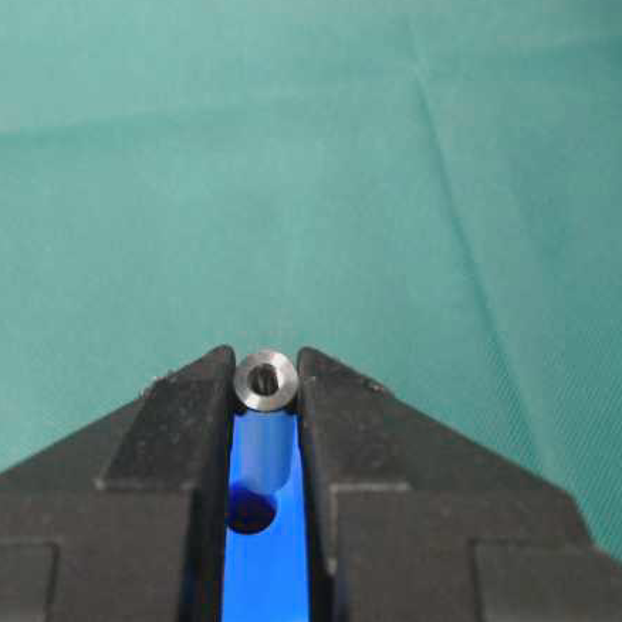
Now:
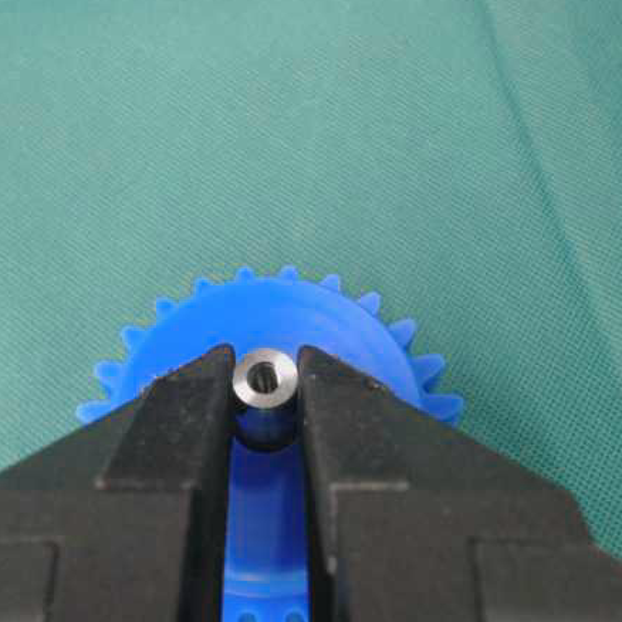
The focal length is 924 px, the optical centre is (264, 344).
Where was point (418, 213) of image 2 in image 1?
[378, 326]
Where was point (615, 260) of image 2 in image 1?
[542, 368]
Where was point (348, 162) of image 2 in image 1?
[321, 282]
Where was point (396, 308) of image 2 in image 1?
hidden
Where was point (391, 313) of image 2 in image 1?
hidden
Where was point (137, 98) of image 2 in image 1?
[144, 225]
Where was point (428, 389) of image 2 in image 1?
hidden
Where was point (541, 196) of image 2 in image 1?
[482, 313]
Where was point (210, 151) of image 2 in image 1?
[206, 271]
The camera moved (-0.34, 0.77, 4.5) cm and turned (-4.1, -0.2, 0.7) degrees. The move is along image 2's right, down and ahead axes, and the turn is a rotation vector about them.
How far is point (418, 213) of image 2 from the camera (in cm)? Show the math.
Same point in image 1: (378, 326)
Lens distortion: small
Without the rotation = (378, 326) rotated by (4.1, 0.2, -0.7) degrees = (381, 258)
Disparity in y = 258 − 213 = 45 px
Pixels from centre = 258 − 344 = -86 px
Depth = (focal length × move down − pixels from centre × move ahead) ÷ disparity = (924 × 0.77 − (-86) × 4.5) ÷ 45 = (711.48 − (-387)) ÷ 45 = 1098.48 ÷ 45 = 24.4 cm
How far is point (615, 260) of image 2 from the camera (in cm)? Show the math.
Same point in image 1: (542, 368)
Lens distortion: small
Without the rotation = (542, 368) rotated by (4.1, 0.2, -0.7) degrees = (546, 298)
Disparity in x = 546 − 615 = -69 px
Pixels from centre = 546 − 264 = 282 px
Depth = (focal length × move right − pixels from centre × move ahead) ÷ disparity = (924 × (-0.34) − 282 × 4.5) ÷ (-69) = (-314.16 − 1269) ÷ (-69) = -1583.16 ÷ (-69) = 22.9 cm
